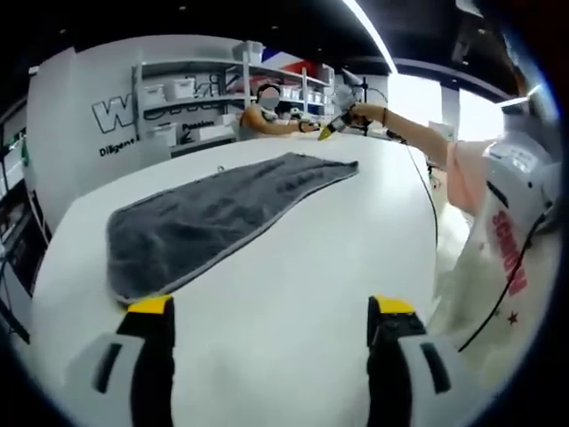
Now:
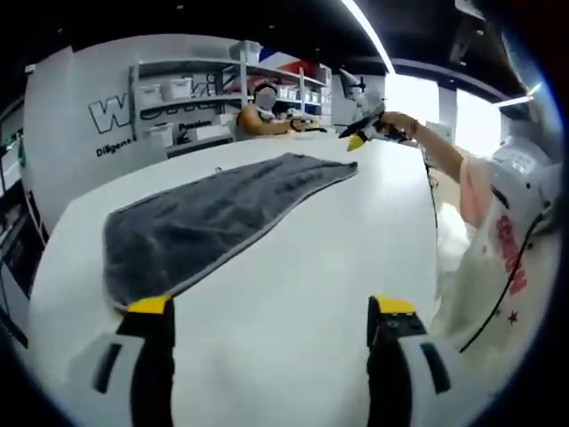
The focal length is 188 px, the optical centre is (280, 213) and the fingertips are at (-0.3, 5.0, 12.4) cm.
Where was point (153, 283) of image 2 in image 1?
[155, 278]
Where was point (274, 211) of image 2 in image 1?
[274, 209]
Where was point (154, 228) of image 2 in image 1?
[156, 225]
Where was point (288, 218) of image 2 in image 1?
[288, 216]
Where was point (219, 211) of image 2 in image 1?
[220, 209]
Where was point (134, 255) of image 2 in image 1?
[137, 251]
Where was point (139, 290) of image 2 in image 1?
[141, 285]
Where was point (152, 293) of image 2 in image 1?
[153, 288]
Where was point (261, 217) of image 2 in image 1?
[261, 215]
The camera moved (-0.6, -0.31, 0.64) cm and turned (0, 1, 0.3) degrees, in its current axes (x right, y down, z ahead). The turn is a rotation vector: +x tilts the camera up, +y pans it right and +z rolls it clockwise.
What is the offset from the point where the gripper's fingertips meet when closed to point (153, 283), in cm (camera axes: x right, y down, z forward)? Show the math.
Match in image 1: (155, 278)
Lens distortion: too large to triangulate
Depth by eye ≈ 18.0 cm
Right of the camera ≈ -15.7 cm
Down from the camera ≈ 8.6 cm
From the fingertips = (right, down, depth) - fingertips = (-15.7, 8.6, 18.0) - (-0.3, 5.0, 12.4) = (-15.4, 3.6, 5.6) cm
Would the fingertips close on that exact spot? no
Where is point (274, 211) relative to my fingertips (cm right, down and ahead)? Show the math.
Match in image 1: (274, 209)
Lens distortion: small
Corrected for the turn = (274, 209) rotated by (0, -1, -0.3) degrees = (271, 209)
Shift in x = 271 - 274 = -3 px, too small to triangulate
Depth by eye ≈ 33.2 cm
Right of the camera = (x - centre x) × depth / focal length = (274 - 280) × 33.2 / 188 = -1.1 cm
Down from the camera = (y - centre y) × depth / focal length = (211 - 213) × 33.2 / 188 = -0.4 cm
From the fingertips = (right, down, depth) - fingertips = (-1.1, -0.4, 33.2) - (-0.3, 5.0, 12.4) = (-0.8, -5.4, 20.8) cm
Would the fingertips close on that exact spot? no
